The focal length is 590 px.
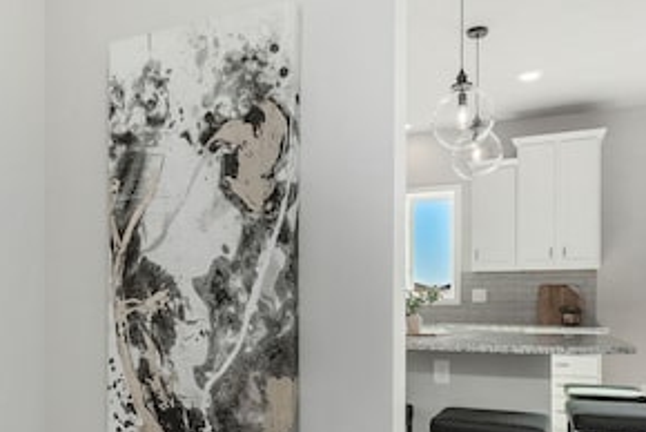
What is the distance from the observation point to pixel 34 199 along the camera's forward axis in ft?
6.21

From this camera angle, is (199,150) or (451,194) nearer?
(199,150)

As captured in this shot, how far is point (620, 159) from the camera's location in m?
5.54

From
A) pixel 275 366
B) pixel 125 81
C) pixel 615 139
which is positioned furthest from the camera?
pixel 615 139

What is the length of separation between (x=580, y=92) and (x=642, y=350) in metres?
2.23

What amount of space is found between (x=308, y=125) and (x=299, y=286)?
0.42m

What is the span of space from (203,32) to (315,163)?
0.51 m

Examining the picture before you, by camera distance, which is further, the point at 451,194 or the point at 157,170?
the point at 451,194

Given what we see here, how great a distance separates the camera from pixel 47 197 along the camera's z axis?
194 centimetres

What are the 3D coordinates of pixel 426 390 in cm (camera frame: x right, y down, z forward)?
(53, 92, 301)

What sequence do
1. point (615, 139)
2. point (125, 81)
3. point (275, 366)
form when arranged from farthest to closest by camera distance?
1. point (615, 139)
2. point (125, 81)
3. point (275, 366)

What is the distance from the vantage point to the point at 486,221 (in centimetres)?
561

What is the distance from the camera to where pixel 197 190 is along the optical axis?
5.56ft

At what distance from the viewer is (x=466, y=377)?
296 cm

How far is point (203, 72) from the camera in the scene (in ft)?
5.68

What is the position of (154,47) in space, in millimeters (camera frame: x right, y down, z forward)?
(-504, -479, 1805)

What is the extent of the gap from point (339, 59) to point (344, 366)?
31.2 inches

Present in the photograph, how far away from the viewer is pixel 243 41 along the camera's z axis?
5.56 feet

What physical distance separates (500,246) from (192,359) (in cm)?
436

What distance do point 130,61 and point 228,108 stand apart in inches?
15.2

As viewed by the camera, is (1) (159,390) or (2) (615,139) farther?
(2) (615,139)

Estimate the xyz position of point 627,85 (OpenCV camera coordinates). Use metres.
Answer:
(2.35, -0.96, 5.08)

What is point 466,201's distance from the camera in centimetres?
589
